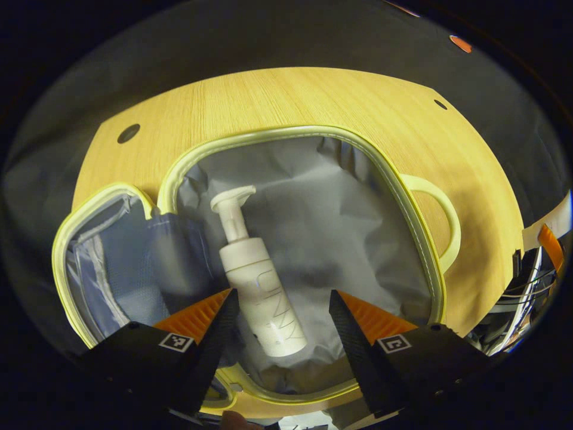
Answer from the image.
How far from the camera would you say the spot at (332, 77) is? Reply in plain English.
Maybe 359 millimeters.
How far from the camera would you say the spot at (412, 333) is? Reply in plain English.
Maybe 68 millimeters.
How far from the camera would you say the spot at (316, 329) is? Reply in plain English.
Maybe 194 millimeters.
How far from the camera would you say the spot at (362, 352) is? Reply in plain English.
Maybe 74 millimeters.
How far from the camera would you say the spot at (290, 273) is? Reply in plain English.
Maybe 216 millimeters.
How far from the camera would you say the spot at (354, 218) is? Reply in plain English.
Maybe 227 millimeters.
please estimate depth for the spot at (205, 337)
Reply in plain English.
The spot at (205, 337) sits about 82 millimeters away.
